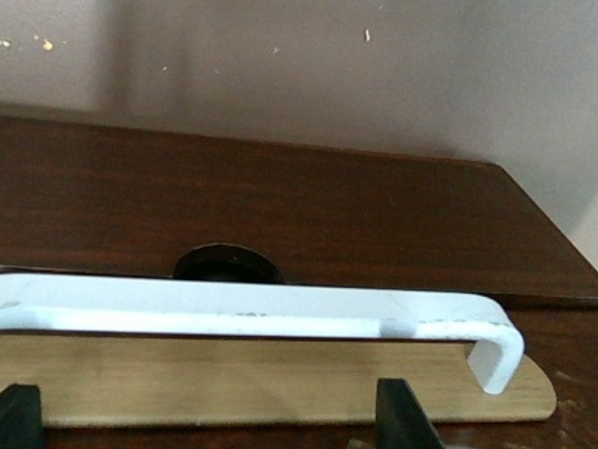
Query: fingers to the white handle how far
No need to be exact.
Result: Close to 6 cm.
